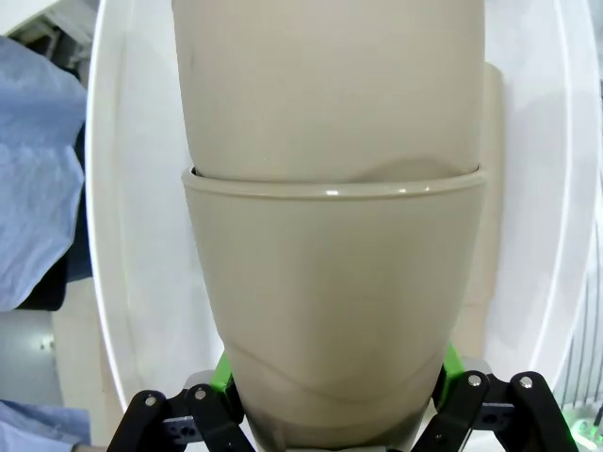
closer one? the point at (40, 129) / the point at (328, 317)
The point at (328, 317).

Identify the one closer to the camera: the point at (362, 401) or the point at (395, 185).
Closer: the point at (395, 185)

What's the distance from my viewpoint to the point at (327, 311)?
About 7.0 centimetres from the camera.

